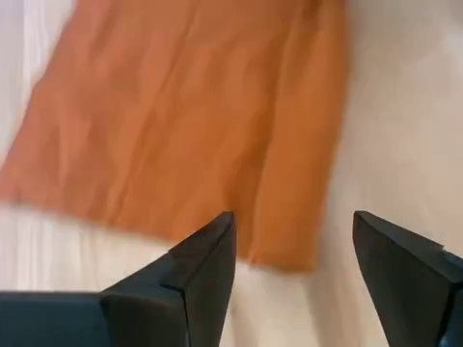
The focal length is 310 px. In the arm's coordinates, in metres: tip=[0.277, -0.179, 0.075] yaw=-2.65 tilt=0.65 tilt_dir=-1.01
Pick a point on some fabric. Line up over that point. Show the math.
Fabric: pixel (179, 129)
Where the gripper would land: (289, 249)
Offset right in the picture ≈ -0.075 m
Offset up in the picture ≈ 0.083 m
Picture right, in the arm's axes = (cos(yaw), sin(yaw)) = (cos(-2.65), sin(-2.65)) = (-0.882, -0.472)
Picture up, in the arm's axes = (-sin(yaw), cos(yaw)) = (0.472, -0.882)
Move = offset right * picture right + offset up * picture up = -0.075 * (-0.882, -0.472) + 0.083 * (0.472, -0.882) = (0.105, -0.038) m
Goal = tip + move = (0.277, -0.179) + (0.105, -0.038) = (0.382, -0.217) m
Length of the move = sqrt(0.105^2 + (-0.038)^2) = 0.112 m
Lined up before moving (within 0.02 m)? 0.112 >= 0.02, so no
